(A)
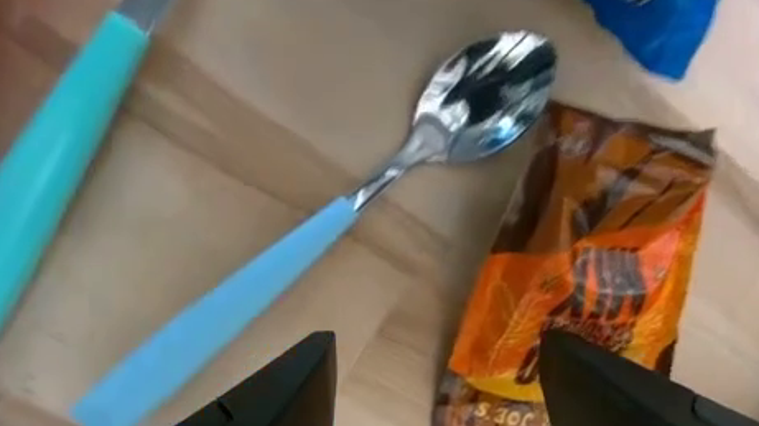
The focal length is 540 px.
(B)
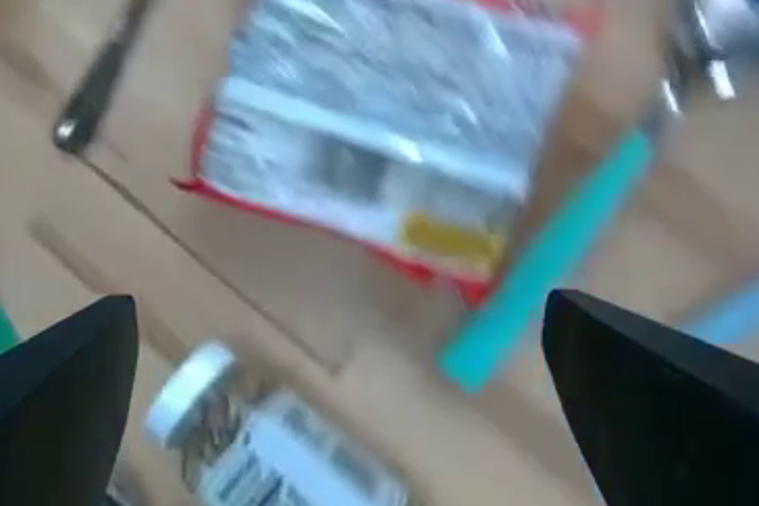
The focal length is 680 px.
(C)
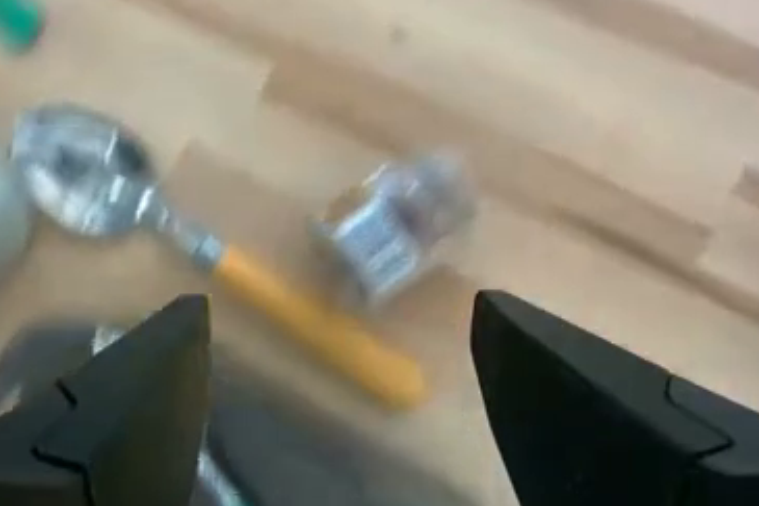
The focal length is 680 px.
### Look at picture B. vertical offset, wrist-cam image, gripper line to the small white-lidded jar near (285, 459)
4.3 in down.

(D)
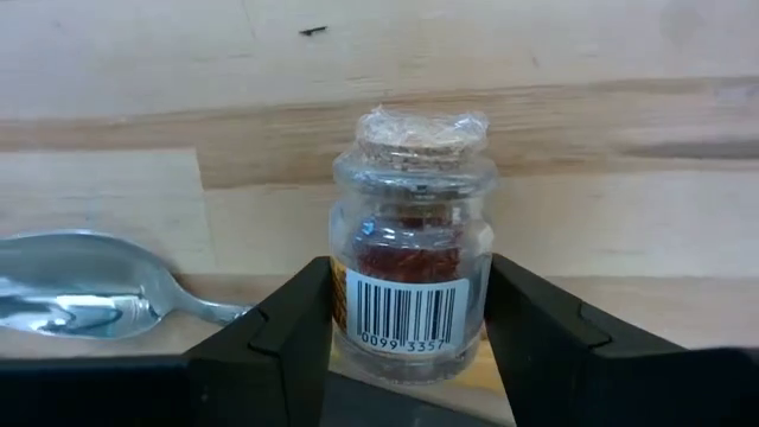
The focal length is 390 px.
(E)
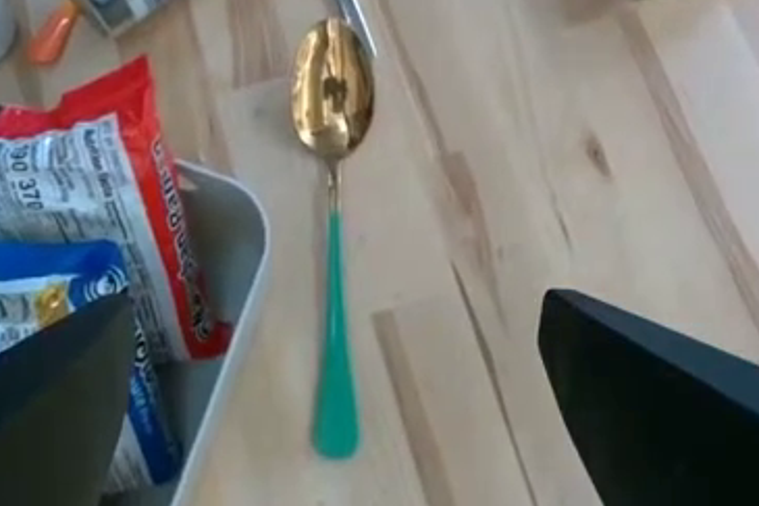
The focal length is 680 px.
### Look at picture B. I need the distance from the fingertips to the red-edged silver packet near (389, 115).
Approx. 5.7 in.

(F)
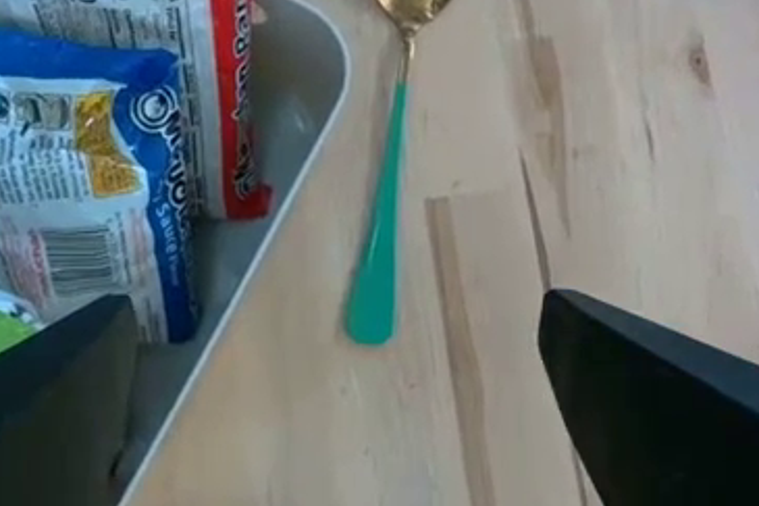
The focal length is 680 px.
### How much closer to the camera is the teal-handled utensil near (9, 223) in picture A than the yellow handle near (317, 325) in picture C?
5.7 in.

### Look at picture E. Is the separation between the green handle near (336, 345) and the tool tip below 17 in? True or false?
True.

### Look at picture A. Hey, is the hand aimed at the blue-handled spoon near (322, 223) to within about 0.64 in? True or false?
False.

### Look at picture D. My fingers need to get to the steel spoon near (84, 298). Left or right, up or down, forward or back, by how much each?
4.4 in left, 0.8 in down and 0.7 in forward.

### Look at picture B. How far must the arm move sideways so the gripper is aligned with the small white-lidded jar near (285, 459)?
0.5 in left.

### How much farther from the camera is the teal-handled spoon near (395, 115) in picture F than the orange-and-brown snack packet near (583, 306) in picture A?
5.5 in.

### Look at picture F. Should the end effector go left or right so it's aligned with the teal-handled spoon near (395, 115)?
Right.

